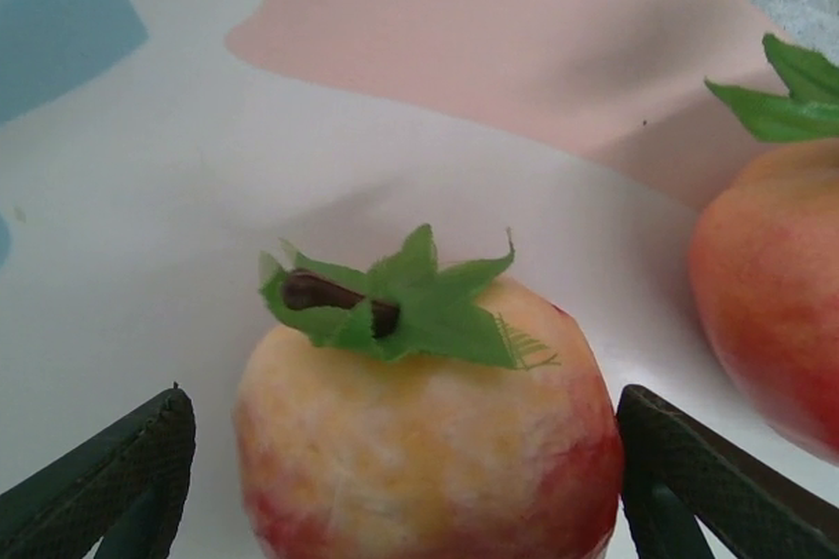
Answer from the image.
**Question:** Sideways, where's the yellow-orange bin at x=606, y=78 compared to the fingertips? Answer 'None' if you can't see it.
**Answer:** None

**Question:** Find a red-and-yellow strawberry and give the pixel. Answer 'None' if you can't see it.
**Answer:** x=426, y=442

